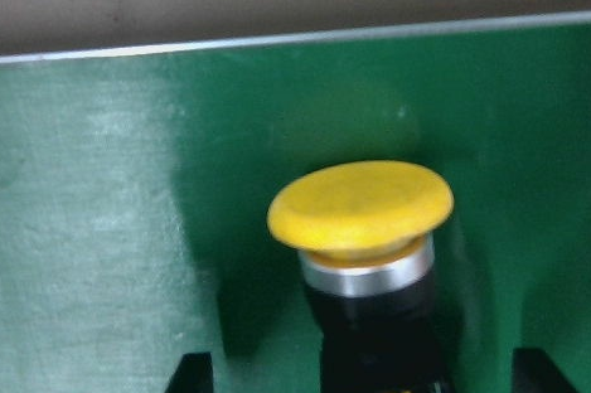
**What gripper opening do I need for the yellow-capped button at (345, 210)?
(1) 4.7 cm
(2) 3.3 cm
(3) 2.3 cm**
3

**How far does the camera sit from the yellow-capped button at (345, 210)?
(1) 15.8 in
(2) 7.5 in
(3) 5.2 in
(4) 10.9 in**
3

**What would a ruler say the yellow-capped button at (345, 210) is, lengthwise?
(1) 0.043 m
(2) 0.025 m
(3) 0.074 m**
1

